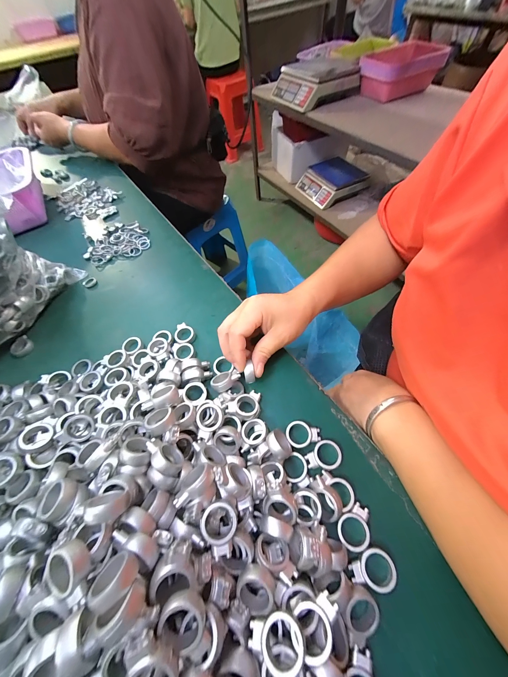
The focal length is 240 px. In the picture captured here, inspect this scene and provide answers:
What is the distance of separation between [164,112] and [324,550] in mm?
816

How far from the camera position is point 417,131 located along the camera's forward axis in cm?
99.5

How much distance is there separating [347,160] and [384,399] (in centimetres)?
151.8

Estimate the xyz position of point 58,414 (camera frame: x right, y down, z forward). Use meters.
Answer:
(-0.218, 0.085, 0.266)

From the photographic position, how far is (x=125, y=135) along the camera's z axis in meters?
0.532

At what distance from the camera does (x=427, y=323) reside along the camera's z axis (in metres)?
0.204

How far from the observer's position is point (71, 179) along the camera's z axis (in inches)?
24.36

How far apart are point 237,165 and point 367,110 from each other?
3.736ft

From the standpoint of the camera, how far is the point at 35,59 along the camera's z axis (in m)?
1.326

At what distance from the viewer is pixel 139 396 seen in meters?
0.252

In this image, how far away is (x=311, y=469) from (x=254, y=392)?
0.311 ft

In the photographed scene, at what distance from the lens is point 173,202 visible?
78.3cm

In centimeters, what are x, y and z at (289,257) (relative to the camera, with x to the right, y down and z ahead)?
(20.2, -45.9, 135.5)

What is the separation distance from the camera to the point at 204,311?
0.348 metres

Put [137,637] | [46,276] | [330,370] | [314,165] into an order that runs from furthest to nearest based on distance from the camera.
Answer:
[314,165] → [330,370] → [46,276] → [137,637]

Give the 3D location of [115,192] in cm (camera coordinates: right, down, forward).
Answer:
(-31.3, -33.0, 54.0)

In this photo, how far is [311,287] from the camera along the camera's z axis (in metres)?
0.282

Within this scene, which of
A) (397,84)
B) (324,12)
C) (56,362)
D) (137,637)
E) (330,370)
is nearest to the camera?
(137,637)

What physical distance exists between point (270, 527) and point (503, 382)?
0.194 meters

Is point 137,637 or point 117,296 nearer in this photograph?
point 137,637

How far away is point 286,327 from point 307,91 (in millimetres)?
1154

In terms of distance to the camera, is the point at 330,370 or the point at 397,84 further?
the point at 397,84

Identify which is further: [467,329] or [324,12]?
[324,12]
